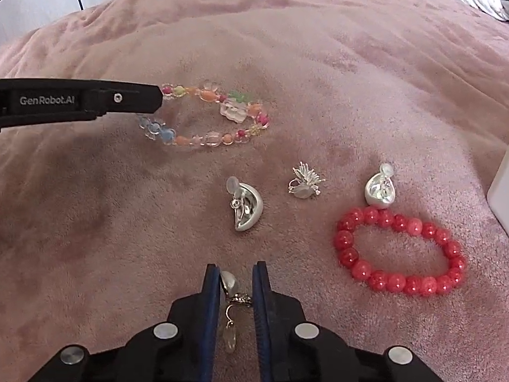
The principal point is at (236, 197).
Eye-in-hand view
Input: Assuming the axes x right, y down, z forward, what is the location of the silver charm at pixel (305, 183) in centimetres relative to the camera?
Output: (3.8, -0.6, 17.0)
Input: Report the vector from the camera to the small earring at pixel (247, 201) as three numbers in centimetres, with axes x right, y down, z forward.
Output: (0.5, 0.4, 16.7)
